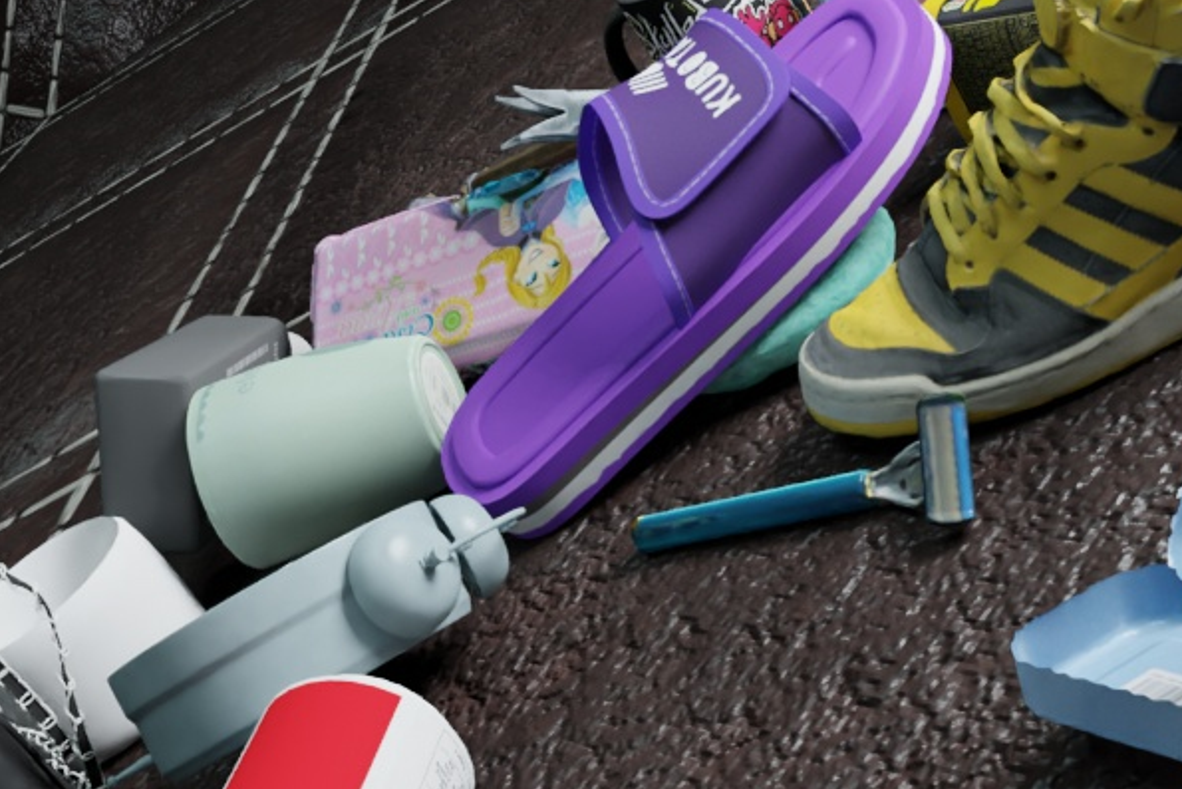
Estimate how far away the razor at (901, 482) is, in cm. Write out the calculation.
Edge pixels: (635, 521), (973, 488)
Actual span across the line of sight ≈ 11.3 cm
Span in pixels = √((973 − 635)² + (521 − 488)²) = 340 px
Focal length ≈ 1820 px
Depth = focal length × actual span / span in pixels = 1820 × 11.3 / 340 = 60.5 cm
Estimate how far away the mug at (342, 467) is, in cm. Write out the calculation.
Edge pixels: (196, 494), (462, 383)
Actual span across the line of sight ≈ 12.7 cm
Span in pixels = √((462 − 196)² + (494 − 383)²) = 288 px
Depth = focal length × actual span / span in pixels = 1820 × 12.7 / 288 = 80.3 cm
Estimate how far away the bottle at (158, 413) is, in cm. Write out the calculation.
Edge pixels: (266, 316), (167, 555)
Actual span across the line of sight ≈ 12.5 cm
Span in pixels = √((266 − 167)² + (555 − 316)²) = 259 px
Depth = focal length × actual span / span in pixels = 1820 × 12.5 / 259 = 87.8 cm
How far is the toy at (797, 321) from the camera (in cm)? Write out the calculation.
Edge pixels: (890, 216), (718, 395)
Actual span across the line of sight ≈ 9.9 cm
Span in pixels = √((890 − 718)² + (395 − 216)²) = 248 px
Depth = focal length × actual span / span in pixels = 1820 × 9.9 / 248 = 72.7 cm
